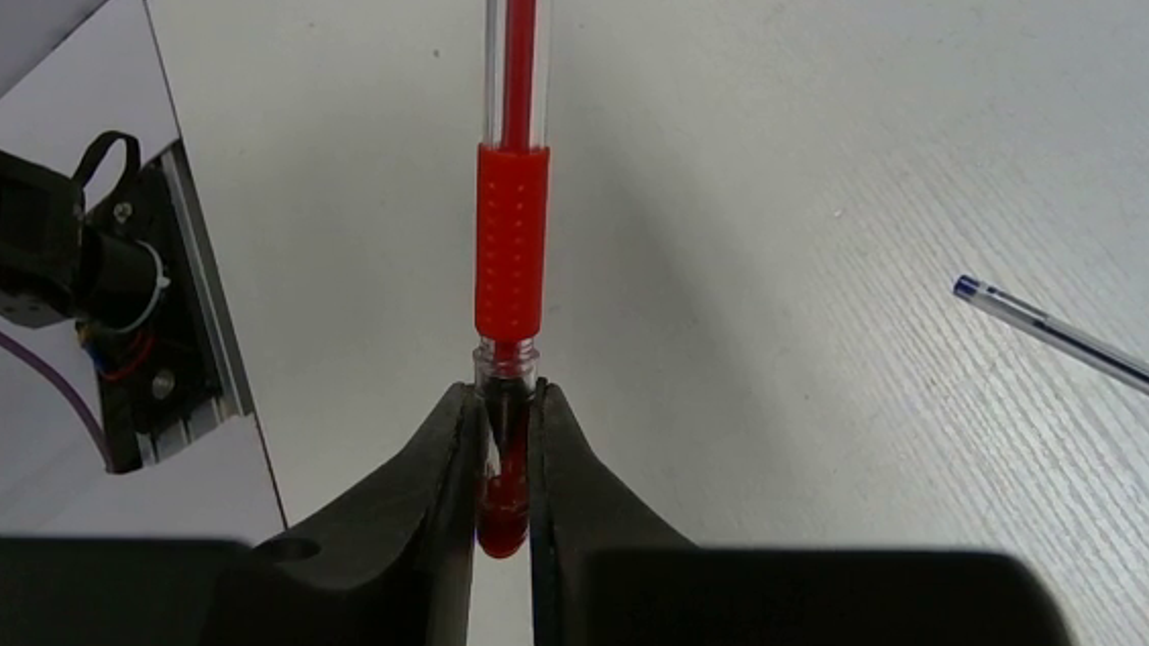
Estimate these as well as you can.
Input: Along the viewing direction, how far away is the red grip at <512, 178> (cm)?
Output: Approx. 12 centimeters.
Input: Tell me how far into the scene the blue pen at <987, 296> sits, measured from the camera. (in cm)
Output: Approx. 34 centimeters.
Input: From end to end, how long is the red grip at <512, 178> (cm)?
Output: Approx. 3 centimeters.
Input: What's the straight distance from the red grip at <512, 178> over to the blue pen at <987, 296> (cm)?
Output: Approx. 30 centimeters.
